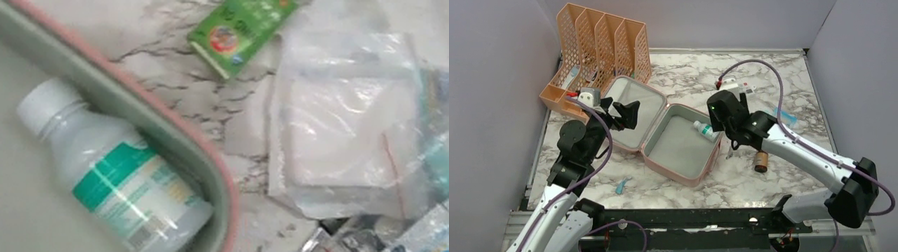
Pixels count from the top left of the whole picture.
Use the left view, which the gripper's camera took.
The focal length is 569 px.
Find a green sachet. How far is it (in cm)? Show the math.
Pixel: (242, 20)
Edges: (221, 4), (263, 45)
Span in pixels = sqrt((263 - 221)**2 + (45 - 4)**2) = 59 px
Physical span ~ 3.1 cm
Distance from the camera = focal length * physical span / span in pixels = 569 * 3.1 / 59 = 29.9 cm
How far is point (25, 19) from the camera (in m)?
0.227
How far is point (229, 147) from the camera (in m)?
0.323
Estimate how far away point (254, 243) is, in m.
0.324
